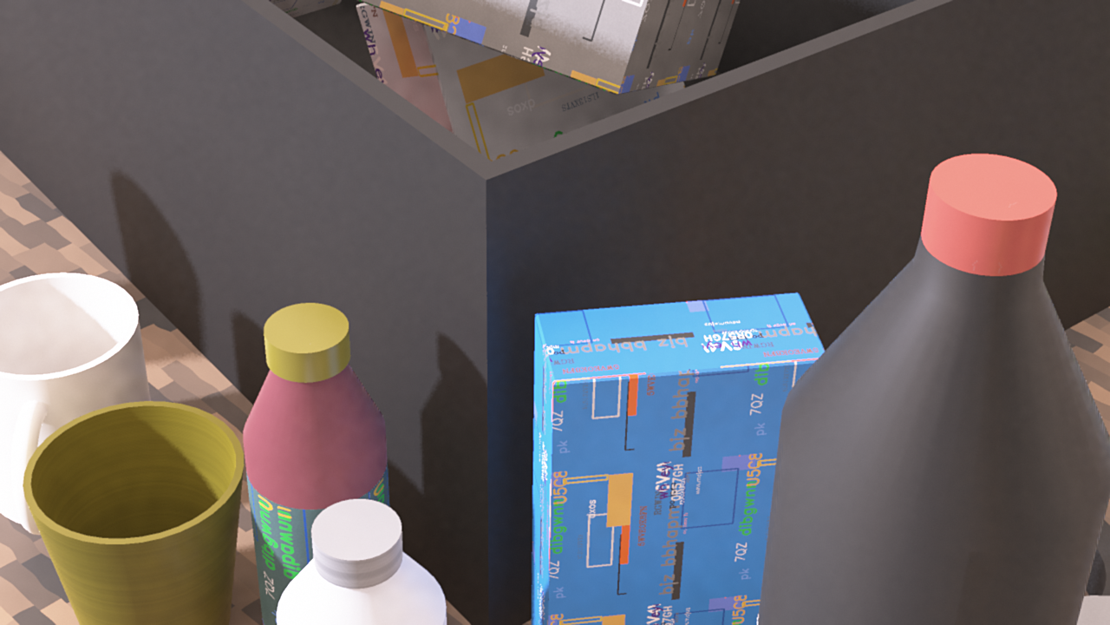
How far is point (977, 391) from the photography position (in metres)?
0.445

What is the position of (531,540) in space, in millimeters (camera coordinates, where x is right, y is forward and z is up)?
(-9, 723, -90)

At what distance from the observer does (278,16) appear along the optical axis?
0.703 meters

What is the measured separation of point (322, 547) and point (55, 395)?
197 millimetres

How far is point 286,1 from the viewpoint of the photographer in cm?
113.6

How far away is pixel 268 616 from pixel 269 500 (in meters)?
0.067

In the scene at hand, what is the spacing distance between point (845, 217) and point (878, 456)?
30.7 centimetres

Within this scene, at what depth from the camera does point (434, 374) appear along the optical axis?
0.692 metres

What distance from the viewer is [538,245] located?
0.642 m

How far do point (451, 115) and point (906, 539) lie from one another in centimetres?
54.8

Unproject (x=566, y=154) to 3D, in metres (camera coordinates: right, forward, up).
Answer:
(0.004, 0.628, 0.054)

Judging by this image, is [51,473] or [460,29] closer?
[51,473]

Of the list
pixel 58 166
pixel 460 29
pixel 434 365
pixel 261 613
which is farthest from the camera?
pixel 58 166

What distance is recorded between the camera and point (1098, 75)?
2.688 feet

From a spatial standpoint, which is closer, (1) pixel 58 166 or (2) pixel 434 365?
(2) pixel 434 365

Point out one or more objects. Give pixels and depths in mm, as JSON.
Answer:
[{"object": "bottle", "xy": [307, 442], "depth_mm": 652}]

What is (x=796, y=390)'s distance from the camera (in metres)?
0.493

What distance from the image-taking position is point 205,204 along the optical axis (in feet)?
2.686
